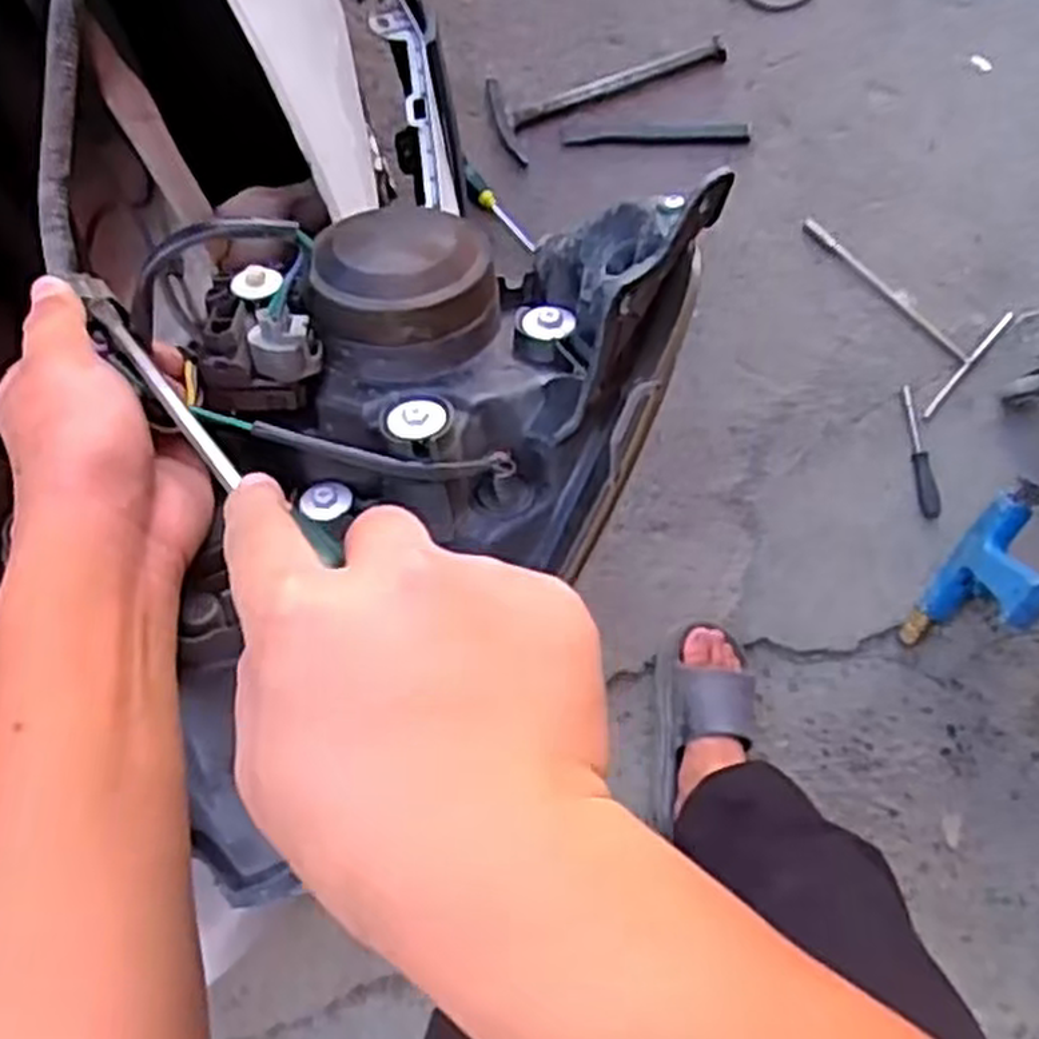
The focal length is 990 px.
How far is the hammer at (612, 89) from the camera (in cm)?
131.0
